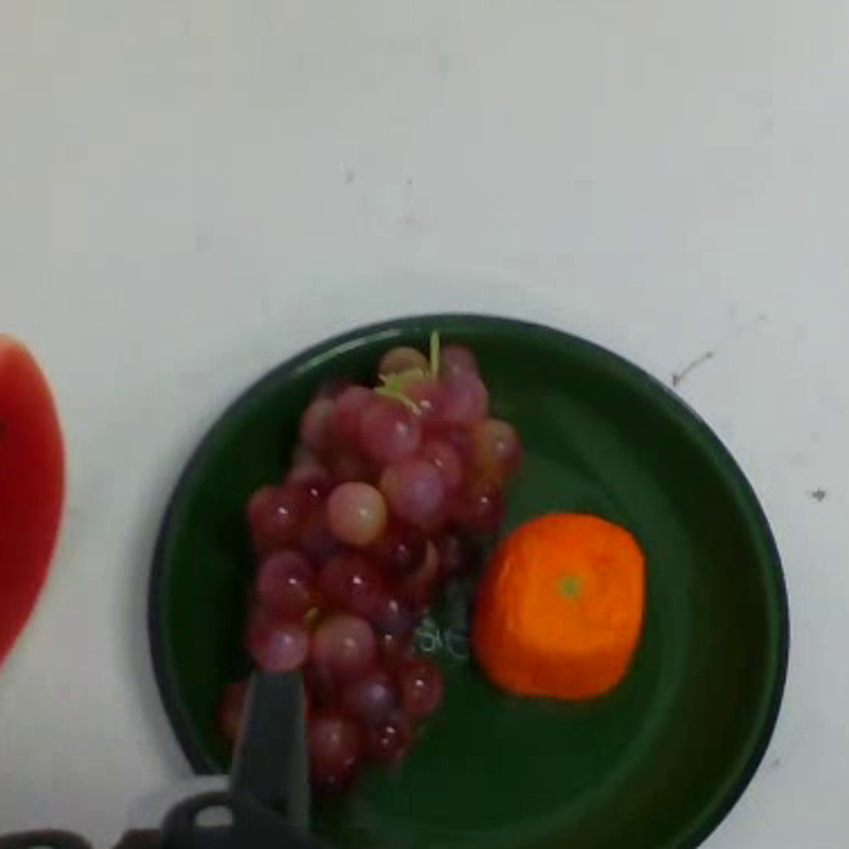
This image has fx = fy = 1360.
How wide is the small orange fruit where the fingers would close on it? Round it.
~0.06 m
